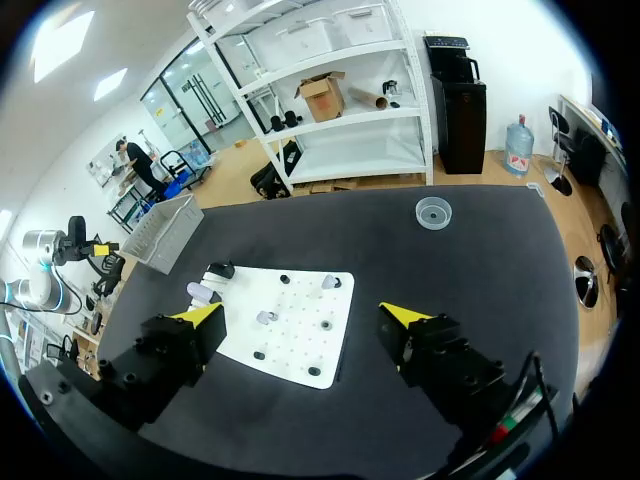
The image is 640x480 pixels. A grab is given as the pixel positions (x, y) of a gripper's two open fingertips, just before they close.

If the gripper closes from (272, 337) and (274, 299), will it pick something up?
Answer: Yes

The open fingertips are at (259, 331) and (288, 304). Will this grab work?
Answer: No

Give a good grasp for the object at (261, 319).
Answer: [[267, 329], [268, 307]]

